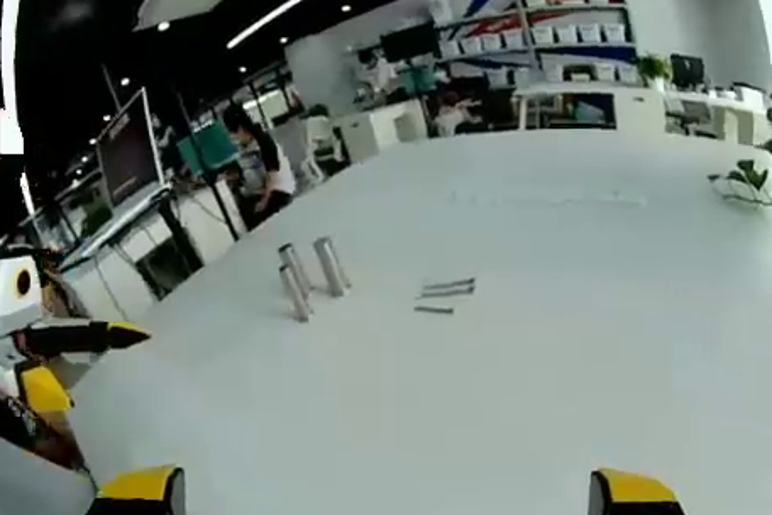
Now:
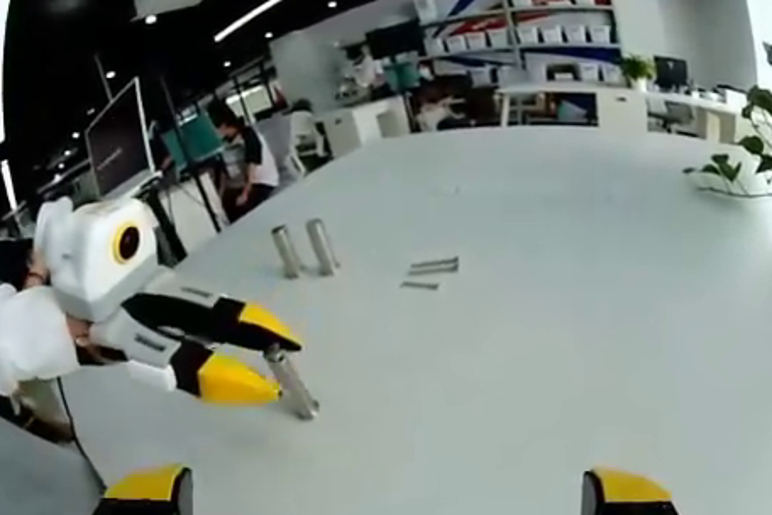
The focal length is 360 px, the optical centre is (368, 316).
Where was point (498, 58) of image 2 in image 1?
[514, 59]
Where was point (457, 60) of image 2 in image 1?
[474, 62]
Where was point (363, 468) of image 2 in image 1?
[365, 509]
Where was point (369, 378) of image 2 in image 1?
[377, 411]
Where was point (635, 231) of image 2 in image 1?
[658, 245]
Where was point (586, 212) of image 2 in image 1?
[607, 225]
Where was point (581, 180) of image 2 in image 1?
[601, 188]
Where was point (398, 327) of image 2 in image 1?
[409, 355]
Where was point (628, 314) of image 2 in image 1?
[651, 341]
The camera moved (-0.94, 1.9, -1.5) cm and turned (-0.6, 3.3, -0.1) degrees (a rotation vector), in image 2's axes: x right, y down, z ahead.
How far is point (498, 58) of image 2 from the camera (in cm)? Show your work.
Match in image 1: (514, 59)
Lens distortion: too large to triangulate
Depth by eye: about 358.5 cm
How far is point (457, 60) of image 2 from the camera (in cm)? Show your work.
Match in image 1: (474, 62)
Lens distortion: too large to triangulate
Depth by eye: about 384.9 cm
